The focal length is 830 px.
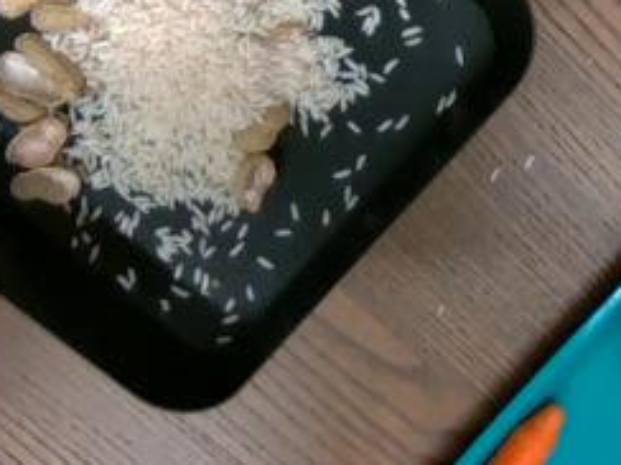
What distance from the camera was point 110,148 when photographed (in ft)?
1.042

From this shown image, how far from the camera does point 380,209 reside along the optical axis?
1.017 feet

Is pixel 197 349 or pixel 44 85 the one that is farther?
pixel 197 349

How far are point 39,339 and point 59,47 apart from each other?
11.0 cm

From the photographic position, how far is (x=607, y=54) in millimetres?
291

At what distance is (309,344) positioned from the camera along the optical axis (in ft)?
1.077

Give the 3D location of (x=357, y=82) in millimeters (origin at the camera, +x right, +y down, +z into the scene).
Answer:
(18, -54, 302)

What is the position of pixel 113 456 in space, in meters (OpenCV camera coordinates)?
(-0.076, 0.089, 0.348)

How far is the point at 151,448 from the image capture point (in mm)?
346

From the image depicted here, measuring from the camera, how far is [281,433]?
33.8 cm

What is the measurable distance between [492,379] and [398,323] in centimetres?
4.4

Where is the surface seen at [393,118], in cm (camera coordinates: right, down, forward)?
(3.1, -4.2, 30.4)

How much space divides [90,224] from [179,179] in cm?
3.8

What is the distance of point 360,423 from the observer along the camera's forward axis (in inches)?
13.09

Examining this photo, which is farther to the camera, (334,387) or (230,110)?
(334,387)

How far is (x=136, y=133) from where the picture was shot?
0.313m

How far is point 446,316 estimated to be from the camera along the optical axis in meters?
0.319

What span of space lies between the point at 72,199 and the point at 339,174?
96mm

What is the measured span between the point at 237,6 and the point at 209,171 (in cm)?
5.9
